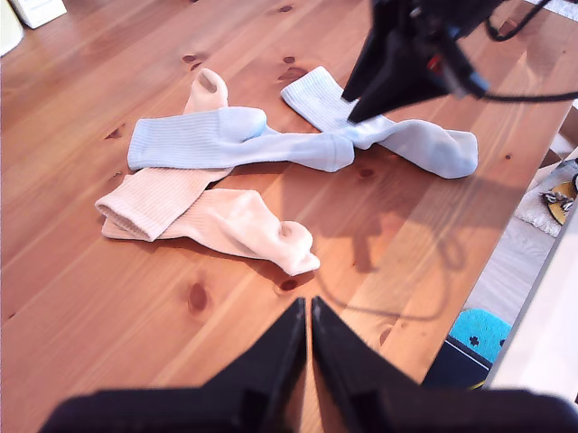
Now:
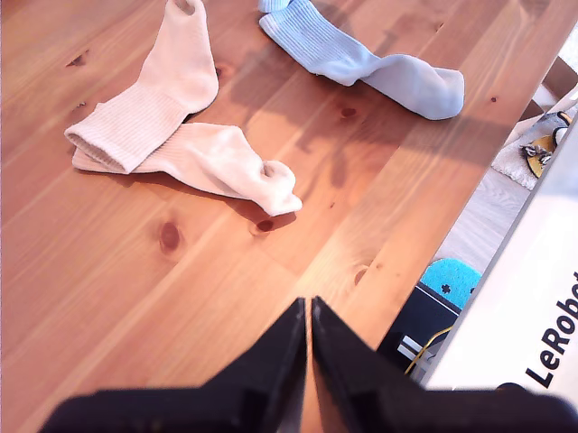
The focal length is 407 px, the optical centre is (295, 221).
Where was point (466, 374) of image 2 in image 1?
out of view
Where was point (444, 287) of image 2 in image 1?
[472, 339]
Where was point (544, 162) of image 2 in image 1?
[566, 209]
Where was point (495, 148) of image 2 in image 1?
[513, 203]
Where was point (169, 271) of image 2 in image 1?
[196, 333]
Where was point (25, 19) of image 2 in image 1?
[67, 97]
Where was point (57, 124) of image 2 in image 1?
[94, 193]
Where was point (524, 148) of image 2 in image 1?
[544, 195]
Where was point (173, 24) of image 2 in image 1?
[198, 101]
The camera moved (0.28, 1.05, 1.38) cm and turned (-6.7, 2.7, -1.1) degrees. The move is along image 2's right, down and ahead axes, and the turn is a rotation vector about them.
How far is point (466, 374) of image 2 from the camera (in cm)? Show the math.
Match in image 1: out of view, so can't triangulate
Estimated depth: about 32.4 cm
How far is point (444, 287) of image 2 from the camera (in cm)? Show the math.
Match in image 1: (472, 339)
Lens distortion: small
Corrected for the turn = (472, 339) rotated by (6.7, -2.7, 1.1) degrees = (444, 290)
Parallax in y = 290 - 287 = 3 px, too small to triangulate
Estimated depth: about 113.1 cm
